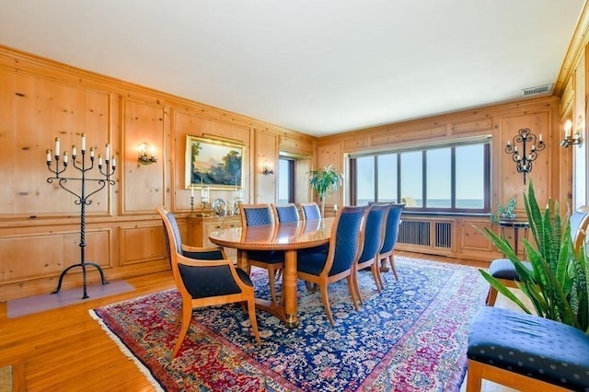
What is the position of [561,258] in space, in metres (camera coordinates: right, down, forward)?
(1.33, 0.31, 1.35)

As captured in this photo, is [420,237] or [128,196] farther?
[420,237]

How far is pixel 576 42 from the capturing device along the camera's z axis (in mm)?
2611

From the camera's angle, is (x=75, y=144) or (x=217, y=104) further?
(x=217, y=104)

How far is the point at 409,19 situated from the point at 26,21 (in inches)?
130

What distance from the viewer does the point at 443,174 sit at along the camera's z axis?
518cm

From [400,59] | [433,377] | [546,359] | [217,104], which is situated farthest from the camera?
[217,104]

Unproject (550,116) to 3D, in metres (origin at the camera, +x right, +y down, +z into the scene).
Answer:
(3.84, -1.19, 4.09)

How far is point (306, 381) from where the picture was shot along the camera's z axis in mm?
1562

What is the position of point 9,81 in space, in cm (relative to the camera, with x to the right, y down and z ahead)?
(-299, -120, 287)

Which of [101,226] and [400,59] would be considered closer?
[400,59]

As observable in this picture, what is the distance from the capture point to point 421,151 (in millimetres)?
5371

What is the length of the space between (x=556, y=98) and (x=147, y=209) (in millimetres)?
6199

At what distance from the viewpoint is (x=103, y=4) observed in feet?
6.97

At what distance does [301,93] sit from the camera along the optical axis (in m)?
3.98

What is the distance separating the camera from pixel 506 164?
4.42 meters

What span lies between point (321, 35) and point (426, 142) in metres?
3.51

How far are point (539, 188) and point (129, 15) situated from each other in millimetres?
5601

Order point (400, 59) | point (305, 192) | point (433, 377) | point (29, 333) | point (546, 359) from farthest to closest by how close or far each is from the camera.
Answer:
point (305, 192) > point (400, 59) > point (29, 333) > point (433, 377) > point (546, 359)

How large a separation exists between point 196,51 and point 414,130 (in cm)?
419

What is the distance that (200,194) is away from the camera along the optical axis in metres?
4.57

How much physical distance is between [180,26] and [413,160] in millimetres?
4687

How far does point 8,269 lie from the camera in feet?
9.43
